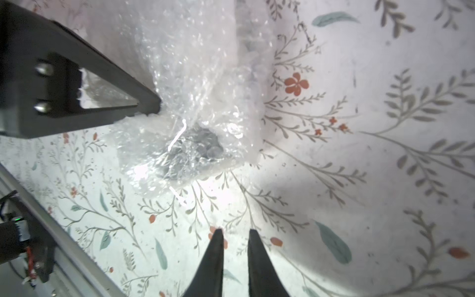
the bubble wrap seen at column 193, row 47 lateral position vs fingertips	left 0.025 metres
Aim at the bubble wrap image vertical direction	up
